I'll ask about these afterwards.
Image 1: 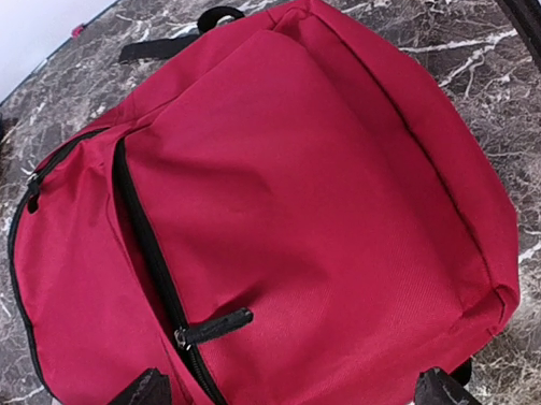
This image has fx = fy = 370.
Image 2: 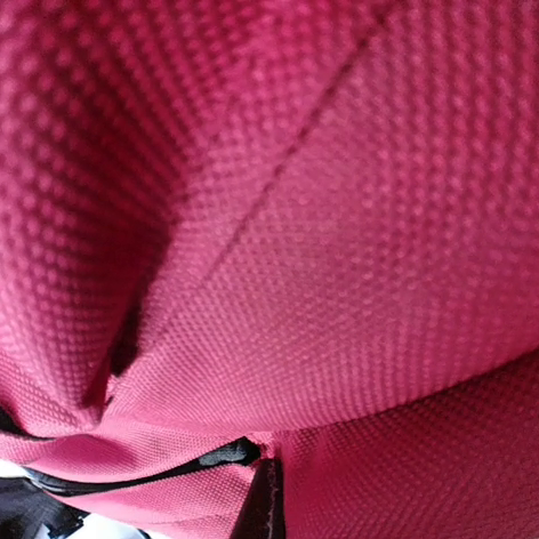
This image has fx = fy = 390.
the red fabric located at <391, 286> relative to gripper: right 12 mm; up 66 mm; back 22 mm
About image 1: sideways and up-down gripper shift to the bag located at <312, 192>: right 11 mm; up 4 mm
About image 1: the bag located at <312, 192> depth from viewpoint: 205 mm
